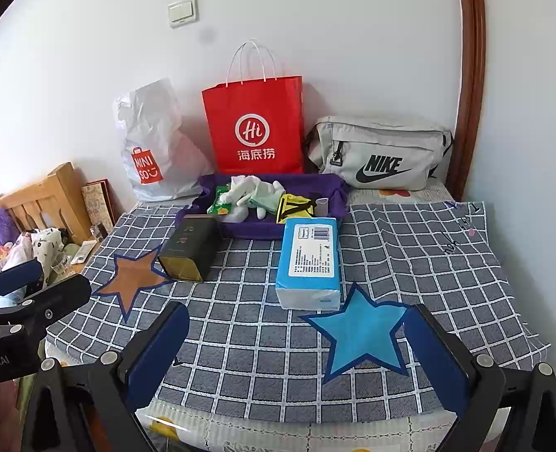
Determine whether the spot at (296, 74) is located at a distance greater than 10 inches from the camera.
yes
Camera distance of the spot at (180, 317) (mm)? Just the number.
101
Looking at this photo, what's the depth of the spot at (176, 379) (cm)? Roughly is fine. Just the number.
28
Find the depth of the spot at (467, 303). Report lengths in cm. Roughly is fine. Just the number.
31
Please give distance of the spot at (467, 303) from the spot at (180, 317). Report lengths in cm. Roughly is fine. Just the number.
42
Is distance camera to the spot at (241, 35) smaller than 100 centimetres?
yes
